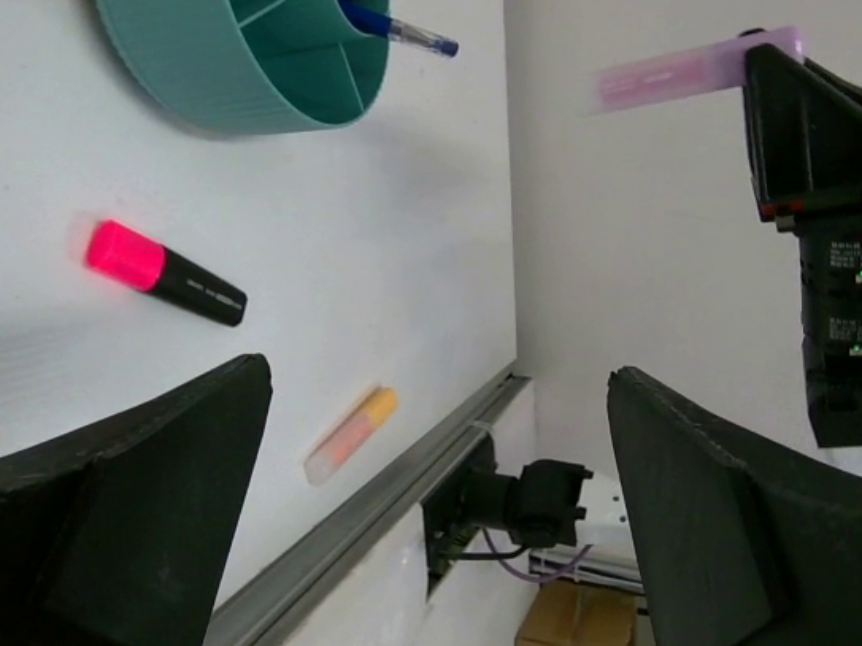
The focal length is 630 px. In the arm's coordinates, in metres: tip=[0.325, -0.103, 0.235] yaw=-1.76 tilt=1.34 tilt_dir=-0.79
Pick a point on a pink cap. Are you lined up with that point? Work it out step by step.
Pink cap: pixel (119, 251)
Where the gripper would land if lowered vertically: left of the image
Error right in the image: about 0.076 m
Error up in the image: about 0.050 m
Image right, in the arm's axes = (cos(yaw), sin(yaw)) = (cos(-1.76), sin(-1.76)) = (-0.188, -0.982)
Image up, in the arm's axes = (-sin(yaw), cos(yaw)) = (0.982, -0.188)
Move = error right * image right + error up * image up = 0.076 * (-0.188, -0.982) + 0.050 * (0.982, -0.188) = (0.035, -0.084) m
New position = tip + move = (0.325, -0.103) + (0.035, -0.084) = (0.360, -0.187) m
Distance to move = sqrt(0.035^2 + (-0.084)^2) = 0.091 m
Lined up (within 0.02 m)? 0.091 >= 0.02, so no
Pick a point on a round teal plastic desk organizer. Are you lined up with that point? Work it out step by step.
Round teal plastic desk organizer: pixel (218, 8)
Where the gripper would land if lowered vertically: left of the image
Error right in the image: about 0.058 m
Error up in the image: about 0.148 m
Image right, in the arm's axes = (cos(yaw), sin(yaw)) = (cos(-1.76), sin(-1.76)) = (-0.188, -0.982)
Image up, in the arm's axes = (-sin(yaw), cos(yaw)) = (0.982, -0.188)
Move = error right * image right + error up * image up = 0.058 * (-0.188, -0.982) + 0.148 * (0.982, -0.188) = (0.134, -0.085) m
New position = tip + move = (0.325, -0.103) + (0.134, -0.085) = (0.459, -0.188) m
Distance to move = sqrt(0.134^2 + (-0.085)^2) = 0.159 m
Lined up (within 0.02 m)? 0.159 >= 0.02, so no
